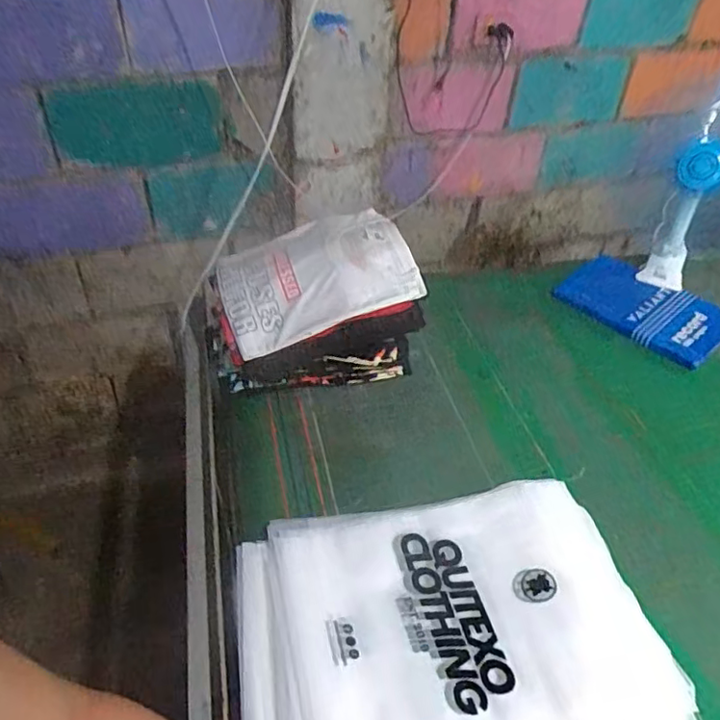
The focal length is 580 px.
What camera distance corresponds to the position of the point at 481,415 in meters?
0.909

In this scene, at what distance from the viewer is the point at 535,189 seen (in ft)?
7.026

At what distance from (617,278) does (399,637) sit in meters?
0.871

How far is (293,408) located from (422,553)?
0.306 m

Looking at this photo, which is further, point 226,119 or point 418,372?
point 226,119

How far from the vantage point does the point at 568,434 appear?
894 mm

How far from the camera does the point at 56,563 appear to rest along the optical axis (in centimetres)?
186.6

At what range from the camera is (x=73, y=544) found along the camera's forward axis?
1.888 m

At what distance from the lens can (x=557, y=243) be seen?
2280mm

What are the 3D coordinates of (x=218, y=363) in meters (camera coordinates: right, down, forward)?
(-0.218, 0.005, 0.897)

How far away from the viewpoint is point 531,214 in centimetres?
221.3

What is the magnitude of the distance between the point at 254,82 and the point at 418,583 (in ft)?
4.819

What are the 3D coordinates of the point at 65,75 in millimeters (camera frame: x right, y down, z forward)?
(-703, -680, 1394)

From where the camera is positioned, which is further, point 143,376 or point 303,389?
point 143,376

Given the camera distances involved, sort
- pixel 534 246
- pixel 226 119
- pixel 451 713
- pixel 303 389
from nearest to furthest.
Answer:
pixel 451 713, pixel 303 389, pixel 226 119, pixel 534 246

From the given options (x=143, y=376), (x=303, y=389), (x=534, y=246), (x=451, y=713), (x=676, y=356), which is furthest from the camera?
(x=534, y=246)

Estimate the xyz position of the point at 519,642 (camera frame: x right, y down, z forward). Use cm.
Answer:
(16.4, 29.1, 60.2)

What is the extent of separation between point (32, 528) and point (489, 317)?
164.2 centimetres

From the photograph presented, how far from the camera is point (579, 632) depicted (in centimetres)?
59.8

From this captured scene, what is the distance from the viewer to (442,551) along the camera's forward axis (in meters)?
0.685

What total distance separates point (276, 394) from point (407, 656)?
0.424 metres

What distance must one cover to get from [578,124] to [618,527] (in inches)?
69.63

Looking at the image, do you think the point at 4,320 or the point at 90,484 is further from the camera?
the point at 90,484
